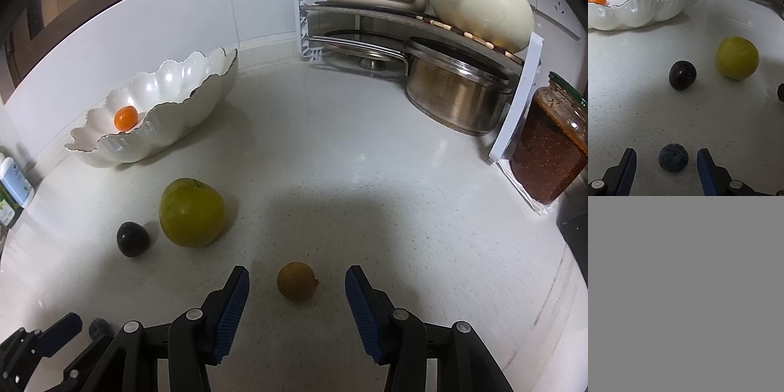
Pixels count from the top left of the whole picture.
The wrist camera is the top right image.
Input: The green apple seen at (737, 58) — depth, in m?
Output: About 0.155 metres
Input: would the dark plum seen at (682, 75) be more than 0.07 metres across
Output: No
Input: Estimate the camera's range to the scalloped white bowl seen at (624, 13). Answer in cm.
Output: About 18.0 centimetres
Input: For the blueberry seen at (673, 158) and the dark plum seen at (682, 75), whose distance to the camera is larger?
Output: The dark plum
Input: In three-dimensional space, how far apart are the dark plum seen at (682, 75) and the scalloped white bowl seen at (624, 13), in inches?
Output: About 4.3 inches
